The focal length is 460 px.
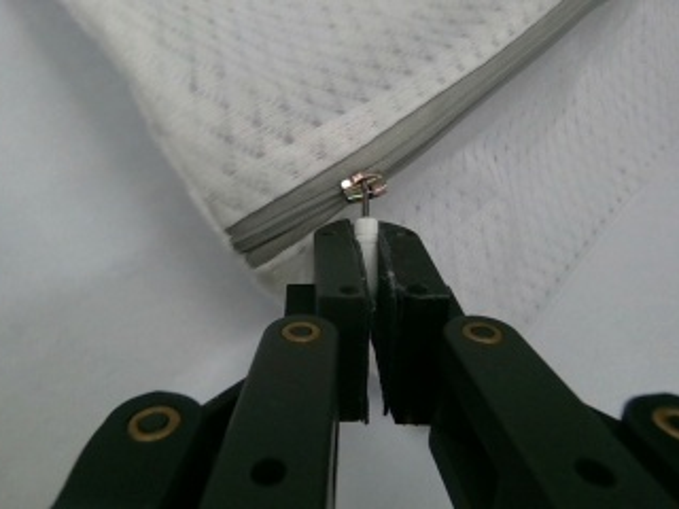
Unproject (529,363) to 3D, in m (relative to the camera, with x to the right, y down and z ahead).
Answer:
(0.027, 0.015, 0.066)

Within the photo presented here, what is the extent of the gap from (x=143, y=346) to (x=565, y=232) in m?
0.143

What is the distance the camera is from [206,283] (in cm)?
12.5

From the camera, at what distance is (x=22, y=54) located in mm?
124

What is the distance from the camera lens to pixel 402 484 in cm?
12.7

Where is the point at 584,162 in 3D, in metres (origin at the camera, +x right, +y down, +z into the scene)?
(0.092, -0.035, 0.177)

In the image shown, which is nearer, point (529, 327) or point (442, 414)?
point (442, 414)

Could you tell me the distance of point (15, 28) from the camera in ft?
0.411

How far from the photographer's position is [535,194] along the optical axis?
0.166m

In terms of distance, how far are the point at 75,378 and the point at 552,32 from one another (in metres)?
0.199

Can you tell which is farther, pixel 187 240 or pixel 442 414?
pixel 187 240

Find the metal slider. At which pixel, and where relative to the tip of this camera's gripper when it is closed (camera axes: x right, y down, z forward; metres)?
(361,187), offset (0.001, -0.017, -0.007)

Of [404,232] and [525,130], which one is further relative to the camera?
[525,130]

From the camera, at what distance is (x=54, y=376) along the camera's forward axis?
0.352 ft

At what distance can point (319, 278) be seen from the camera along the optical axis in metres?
0.083

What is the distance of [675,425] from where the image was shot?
60mm

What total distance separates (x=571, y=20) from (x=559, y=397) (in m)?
0.181

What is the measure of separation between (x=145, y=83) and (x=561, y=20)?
0.507 feet
